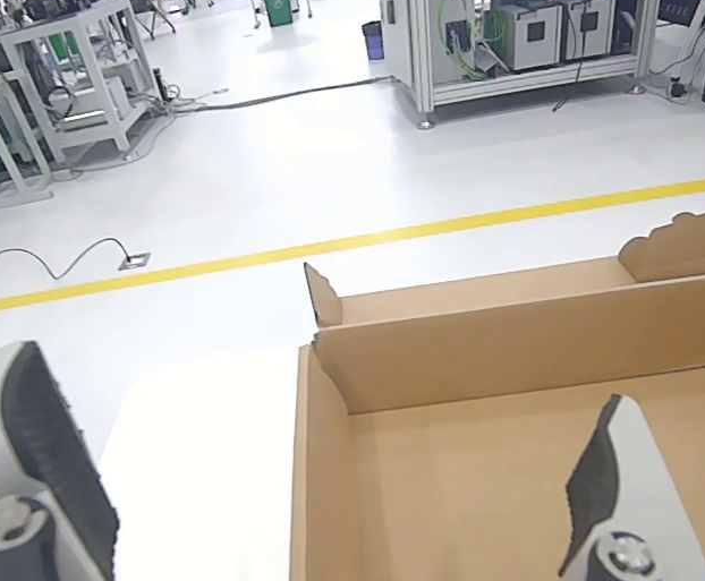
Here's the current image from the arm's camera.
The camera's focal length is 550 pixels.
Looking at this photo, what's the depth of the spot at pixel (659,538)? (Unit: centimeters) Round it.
9 cm

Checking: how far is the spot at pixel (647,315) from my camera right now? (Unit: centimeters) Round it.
37 cm

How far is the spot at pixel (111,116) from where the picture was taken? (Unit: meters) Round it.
3.46 m

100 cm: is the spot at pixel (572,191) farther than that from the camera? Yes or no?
yes

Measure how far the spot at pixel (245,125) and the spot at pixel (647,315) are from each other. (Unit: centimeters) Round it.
354 cm

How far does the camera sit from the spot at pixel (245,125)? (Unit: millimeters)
3622 mm

